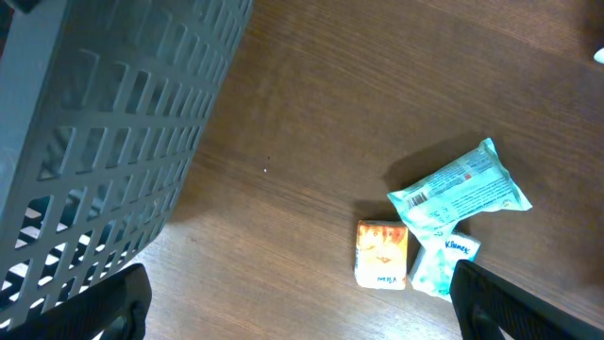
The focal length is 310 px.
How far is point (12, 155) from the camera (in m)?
0.12
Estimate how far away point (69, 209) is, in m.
0.19
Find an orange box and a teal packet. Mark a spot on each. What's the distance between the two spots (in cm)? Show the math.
Orange box: pixel (380, 264), depth ≈ 34.7 cm
Teal packet: pixel (470, 188), depth ≈ 32.0 cm
Gap in the image plane ≈ 12.4 cm
Depth gap = 34.7 − 32.0 = 2.7 cm
Distance = √(gap in the image plane² + depth gap²) = √(12.4² + 2.7²) = 12.7 cm
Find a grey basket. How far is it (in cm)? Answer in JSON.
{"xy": [114, 67], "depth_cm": 16.2}
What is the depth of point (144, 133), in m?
0.23
